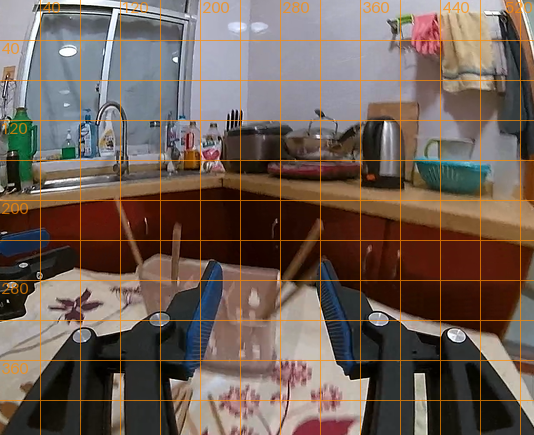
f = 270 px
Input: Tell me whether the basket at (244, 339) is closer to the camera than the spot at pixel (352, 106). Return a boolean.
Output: True
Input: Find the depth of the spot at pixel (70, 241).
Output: ~729 mm
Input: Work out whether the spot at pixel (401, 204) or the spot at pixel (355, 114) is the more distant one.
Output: The spot at pixel (355, 114)
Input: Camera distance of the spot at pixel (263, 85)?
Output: ~1638 mm
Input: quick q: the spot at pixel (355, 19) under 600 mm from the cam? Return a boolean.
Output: False
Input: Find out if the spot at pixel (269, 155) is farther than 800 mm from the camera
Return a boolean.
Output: True
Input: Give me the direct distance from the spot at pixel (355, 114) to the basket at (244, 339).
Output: ~1196 mm
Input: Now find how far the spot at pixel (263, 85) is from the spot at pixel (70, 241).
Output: ~1471 mm
